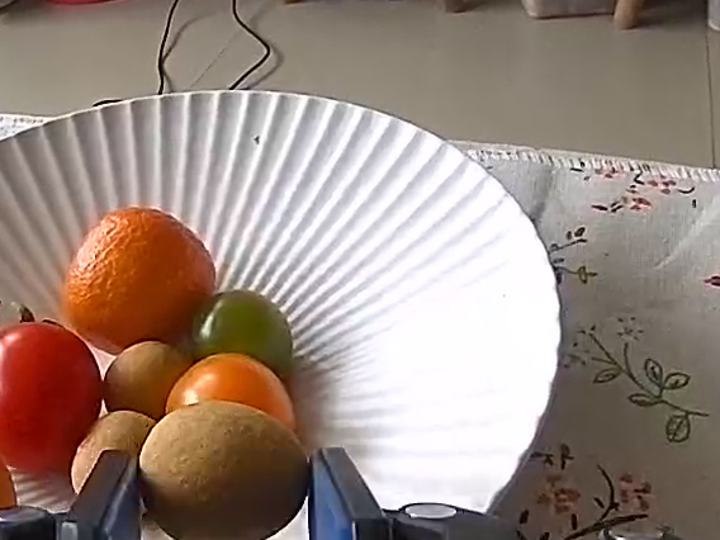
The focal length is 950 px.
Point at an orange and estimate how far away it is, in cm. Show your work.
Location: (141, 276)
Edge pixels: (80, 246), (193, 318)
Span in the image = sqrt((193 - 80)^2 + (318 - 246)^2) = 134 px
Real span: about 3.5 cm
Distance from the camera = focal length * real span / span in the image = 950 * 3.5 / 134 = 24.8 cm
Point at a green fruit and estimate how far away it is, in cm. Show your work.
Location: (240, 322)
Edge pixels: (196, 319), (292, 339)
Span in the image = sqrt((292 - 196)^2 + (339 - 319)^2) = 98 px
Real span: about 2.4 cm
Distance from the camera = focal length * real span / span in the image = 950 * 2.4 / 98 = 23.3 cm
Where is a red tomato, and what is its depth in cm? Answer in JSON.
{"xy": [36, 379], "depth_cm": 21.9}
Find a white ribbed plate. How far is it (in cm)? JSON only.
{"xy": [408, 276], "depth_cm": 24.0}
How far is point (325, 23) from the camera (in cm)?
113.3
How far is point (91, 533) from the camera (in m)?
0.101
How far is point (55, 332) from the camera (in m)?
0.227
